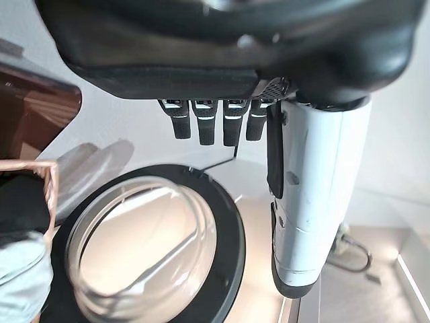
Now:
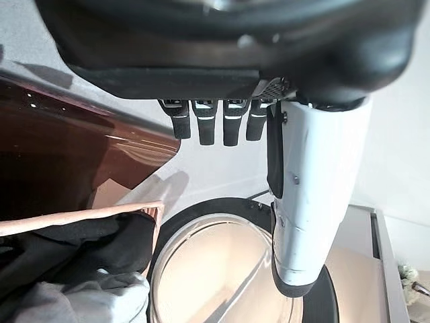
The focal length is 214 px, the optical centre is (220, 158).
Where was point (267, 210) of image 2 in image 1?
[197, 173]
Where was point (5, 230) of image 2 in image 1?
out of view
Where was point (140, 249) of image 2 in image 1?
[26, 208]
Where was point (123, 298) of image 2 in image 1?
[9, 252]
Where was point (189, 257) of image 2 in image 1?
[121, 221]
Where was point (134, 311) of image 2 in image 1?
[24, 266]
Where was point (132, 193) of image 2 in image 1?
[64, 163]
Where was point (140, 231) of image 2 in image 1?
[25, 189]
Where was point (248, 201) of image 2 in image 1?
[180, 166]
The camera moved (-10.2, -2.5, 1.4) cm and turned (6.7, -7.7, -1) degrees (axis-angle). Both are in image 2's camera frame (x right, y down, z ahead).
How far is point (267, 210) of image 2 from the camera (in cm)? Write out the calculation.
In image 1: (197, 173)
Lens distortion: small
With the camera's turn undone = (197, 173) rotated by (-6.7, 7.7, 1) degrees = (225, 198)
Parallax in x = 225 - 267 = -42 px
Pixels from centre = 225 - 220 = 5 px
Depth = (focal length * move right - pixels from centre * move ahead) / parallax = (214 * (-10.2) - 5 * 1.4) / (-42) = (-2182.8 - 7) / (-42) = -2189.8 / (-42) = 52.1 cm
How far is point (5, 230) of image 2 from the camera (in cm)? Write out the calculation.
In image 1: out of view, so can't triangulate
Estimated depth: about 16.5 cm
